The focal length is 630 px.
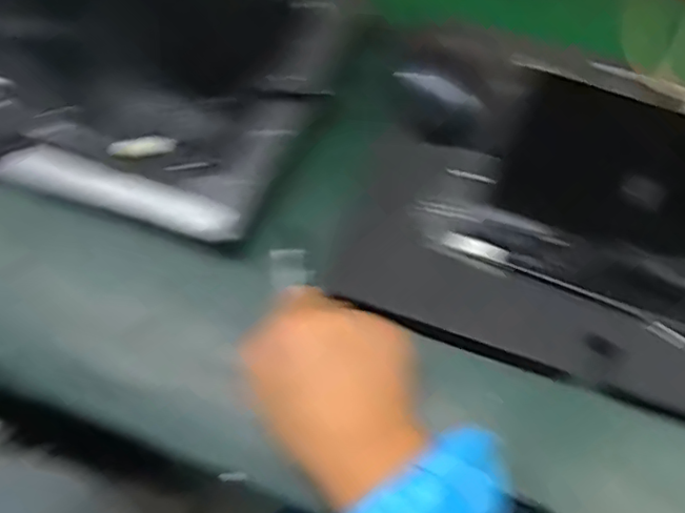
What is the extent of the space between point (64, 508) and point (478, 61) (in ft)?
1.945

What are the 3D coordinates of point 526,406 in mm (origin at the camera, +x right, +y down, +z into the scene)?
(134, 108, 442)

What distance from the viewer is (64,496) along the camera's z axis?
0.687 metres

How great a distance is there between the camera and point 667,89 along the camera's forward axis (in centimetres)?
45.8

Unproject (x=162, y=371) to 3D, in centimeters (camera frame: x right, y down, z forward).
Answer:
(-11.8, 7.8, 45.7)

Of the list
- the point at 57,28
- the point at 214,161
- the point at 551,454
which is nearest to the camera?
the point at 551,454

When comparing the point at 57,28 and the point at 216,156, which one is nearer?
the point at 216,156

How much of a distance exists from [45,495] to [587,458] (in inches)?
20.52

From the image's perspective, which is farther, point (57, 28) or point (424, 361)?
point (57, 28)

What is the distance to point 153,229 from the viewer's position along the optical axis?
0.480 meters

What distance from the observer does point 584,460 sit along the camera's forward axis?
427 mm

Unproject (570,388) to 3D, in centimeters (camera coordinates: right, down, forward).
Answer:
(16.5, 9.5, 43.6)

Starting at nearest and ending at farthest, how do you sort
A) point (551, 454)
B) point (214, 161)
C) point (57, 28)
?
point (551, 454) → point (214, 161) → point (57, 28)

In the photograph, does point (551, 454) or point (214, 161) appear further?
point (214, 161)

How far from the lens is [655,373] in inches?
16.43

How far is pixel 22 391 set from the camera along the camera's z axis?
45.7 centimetres

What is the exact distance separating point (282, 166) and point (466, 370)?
202 mm

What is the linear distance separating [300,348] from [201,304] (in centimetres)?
11.7

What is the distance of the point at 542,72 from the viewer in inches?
17.92

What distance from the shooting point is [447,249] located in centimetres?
42.9

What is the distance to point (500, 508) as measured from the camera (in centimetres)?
31.7

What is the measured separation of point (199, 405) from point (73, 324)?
11.2cm

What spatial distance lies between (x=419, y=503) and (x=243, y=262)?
0.736 ft
